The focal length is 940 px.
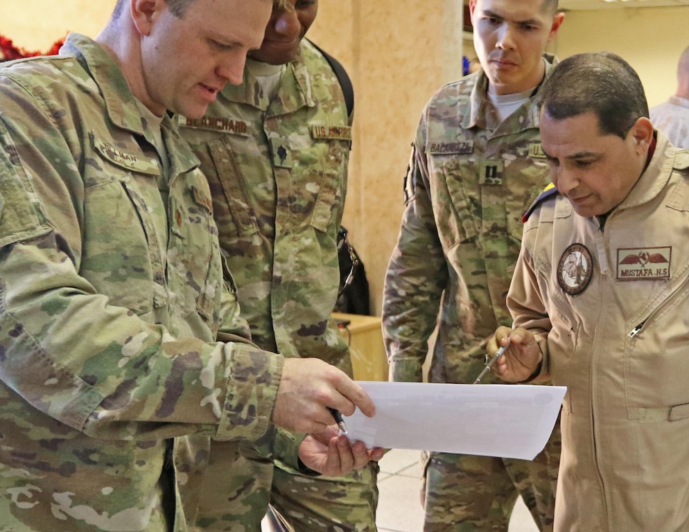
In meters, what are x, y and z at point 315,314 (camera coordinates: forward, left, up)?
(2.22, 0.07, -0.11)

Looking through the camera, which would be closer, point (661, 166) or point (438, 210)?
point (661, 166)

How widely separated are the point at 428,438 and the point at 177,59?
74 centimetres

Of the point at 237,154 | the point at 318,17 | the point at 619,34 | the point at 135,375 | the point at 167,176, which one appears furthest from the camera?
the point at 619,34

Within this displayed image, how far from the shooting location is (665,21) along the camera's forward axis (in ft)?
35.1

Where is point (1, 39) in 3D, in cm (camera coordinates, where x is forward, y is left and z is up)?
(450, 163, 108)

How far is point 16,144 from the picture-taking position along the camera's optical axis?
1299 mm

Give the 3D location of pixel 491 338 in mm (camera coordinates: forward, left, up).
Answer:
(2026, -318, -157)

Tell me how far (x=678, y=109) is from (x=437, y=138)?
2.78m

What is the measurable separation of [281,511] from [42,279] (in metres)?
1.20

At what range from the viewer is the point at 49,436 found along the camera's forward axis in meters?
1.34

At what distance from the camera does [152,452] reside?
1.46 metres

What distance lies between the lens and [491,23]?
246 cm

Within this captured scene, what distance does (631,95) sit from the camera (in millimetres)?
1782

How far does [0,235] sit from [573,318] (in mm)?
1145

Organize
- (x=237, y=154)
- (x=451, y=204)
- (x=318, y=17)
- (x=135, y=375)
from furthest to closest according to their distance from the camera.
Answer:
1. (x=318, y=17)
2. (x=451, y=204)
3. (x=237, y=154)
4. (x=135, y=375)

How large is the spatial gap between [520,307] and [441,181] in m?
0.56

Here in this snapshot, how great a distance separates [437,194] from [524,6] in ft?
1.81

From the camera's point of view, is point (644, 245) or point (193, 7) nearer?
point (193, 7)

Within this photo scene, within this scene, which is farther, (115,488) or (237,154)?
(237,154)

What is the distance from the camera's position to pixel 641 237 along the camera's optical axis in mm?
1806

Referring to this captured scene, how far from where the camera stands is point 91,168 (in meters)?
1.40

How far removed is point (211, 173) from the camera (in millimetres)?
2114
